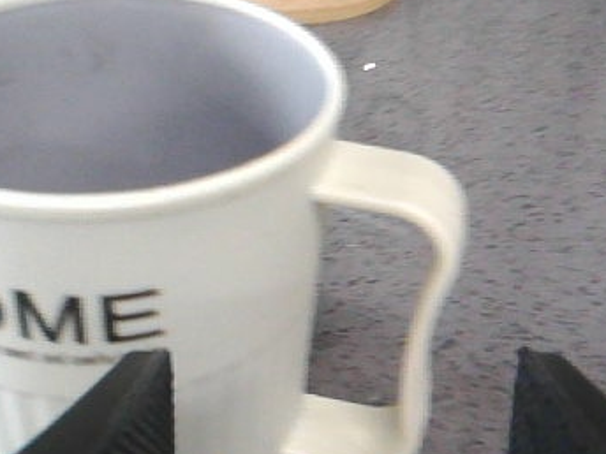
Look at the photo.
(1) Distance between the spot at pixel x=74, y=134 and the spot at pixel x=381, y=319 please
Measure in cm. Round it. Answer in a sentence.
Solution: Taking depth into account, the spot at pixel x=74, y=134 and the spot at pixel x=381, y=319 are 10 centimeters apart.
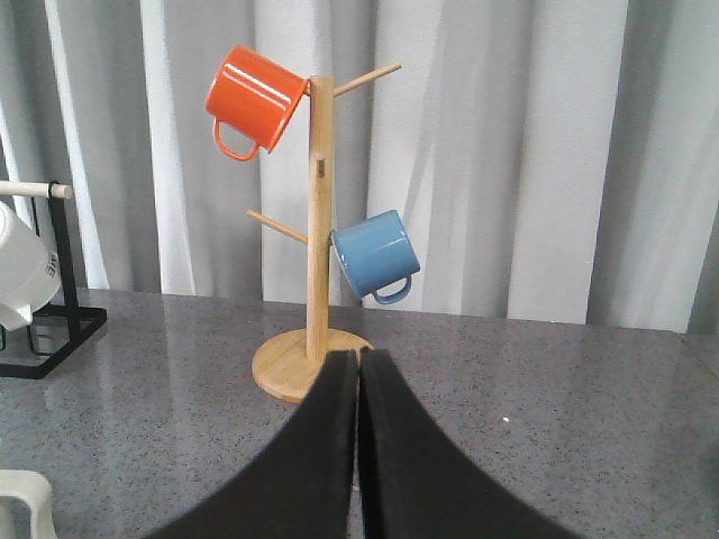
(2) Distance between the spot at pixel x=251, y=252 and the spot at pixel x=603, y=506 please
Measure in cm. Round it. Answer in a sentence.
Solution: Taking depth into account, the spot at pixel x=251, y=252 and the spot at pixel x=603, y=506 are 49 centimeters apart.
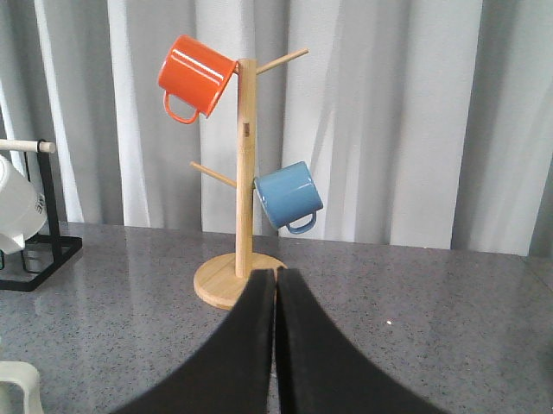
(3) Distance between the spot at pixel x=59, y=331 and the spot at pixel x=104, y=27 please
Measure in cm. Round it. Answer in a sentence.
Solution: Taking depth into account, the spot at pixel x=59, y=331 and the spot at pixel x=104, y=27 are 44 centimeters apart.
